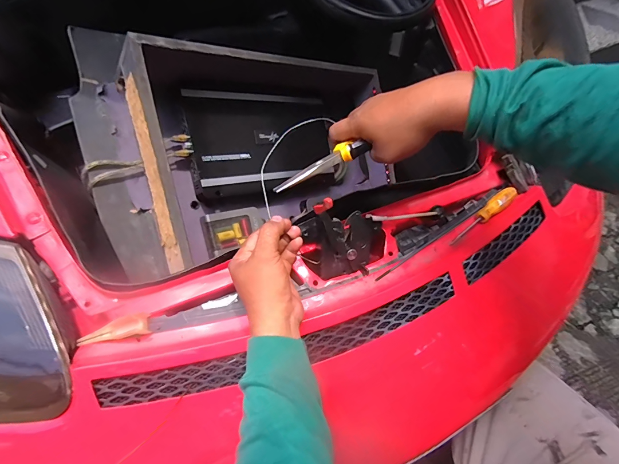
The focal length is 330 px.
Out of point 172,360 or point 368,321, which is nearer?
point 172,360

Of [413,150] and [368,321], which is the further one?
[368,321]

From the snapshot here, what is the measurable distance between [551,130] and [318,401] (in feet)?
1.113

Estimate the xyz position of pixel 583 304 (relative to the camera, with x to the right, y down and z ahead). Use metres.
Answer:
(0.872, 0.232, 1.034)

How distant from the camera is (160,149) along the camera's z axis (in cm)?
51.0

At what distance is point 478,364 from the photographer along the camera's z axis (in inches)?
34.72

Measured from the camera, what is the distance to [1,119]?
48.6 centimetres

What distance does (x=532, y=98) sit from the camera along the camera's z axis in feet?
0.954

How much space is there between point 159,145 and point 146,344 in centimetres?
29.5

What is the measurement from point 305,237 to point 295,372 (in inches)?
7.63

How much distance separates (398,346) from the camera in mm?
951

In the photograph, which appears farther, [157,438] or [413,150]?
[157,438]

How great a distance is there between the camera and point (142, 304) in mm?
433

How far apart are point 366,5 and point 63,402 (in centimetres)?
83.4

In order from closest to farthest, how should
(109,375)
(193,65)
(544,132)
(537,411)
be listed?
(544,132)
(109,375)
(537,411)
(193,65)

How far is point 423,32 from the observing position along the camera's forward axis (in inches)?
28.30

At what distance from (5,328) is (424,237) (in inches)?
22.44

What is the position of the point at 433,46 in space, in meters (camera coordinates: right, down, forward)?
(0.269, -0.400, 0.726)

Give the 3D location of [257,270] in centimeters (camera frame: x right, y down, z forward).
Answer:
(-5.7, 4.3, 35.4)

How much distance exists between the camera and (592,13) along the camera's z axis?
1.559 metres

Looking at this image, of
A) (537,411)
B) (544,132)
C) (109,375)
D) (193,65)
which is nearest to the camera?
(544,132)

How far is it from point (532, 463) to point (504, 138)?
51.1 cm

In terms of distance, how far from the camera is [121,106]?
0.599 metres
